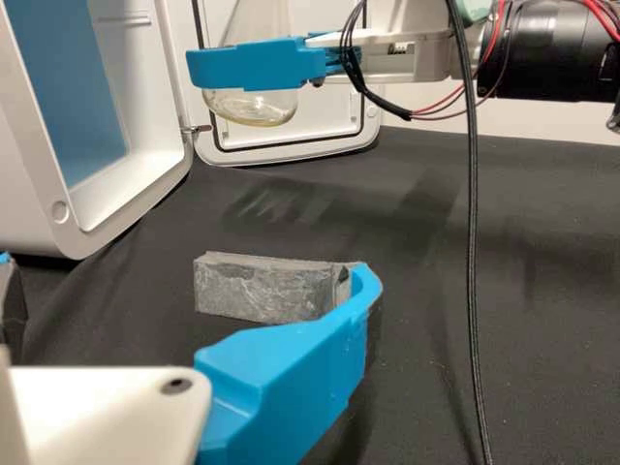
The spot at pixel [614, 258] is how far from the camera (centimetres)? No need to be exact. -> 38 centimetres
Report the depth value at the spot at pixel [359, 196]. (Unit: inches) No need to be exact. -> 20 inches
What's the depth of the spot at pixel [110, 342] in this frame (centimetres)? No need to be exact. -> 31 centimetres
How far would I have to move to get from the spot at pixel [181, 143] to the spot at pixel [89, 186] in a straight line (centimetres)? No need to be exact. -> 12 centimetres
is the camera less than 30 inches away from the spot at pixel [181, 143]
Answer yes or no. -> yes
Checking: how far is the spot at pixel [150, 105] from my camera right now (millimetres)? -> 546 millimetres
